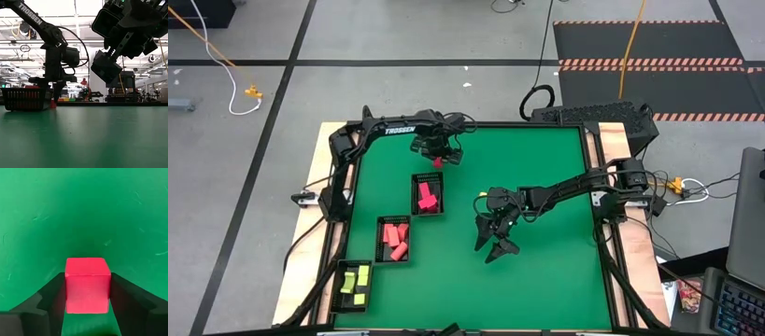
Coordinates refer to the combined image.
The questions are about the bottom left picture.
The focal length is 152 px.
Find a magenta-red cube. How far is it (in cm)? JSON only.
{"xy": [87, 284], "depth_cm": 9.3}
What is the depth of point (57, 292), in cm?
7.4
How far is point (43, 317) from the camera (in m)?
0.053
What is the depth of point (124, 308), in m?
0.077
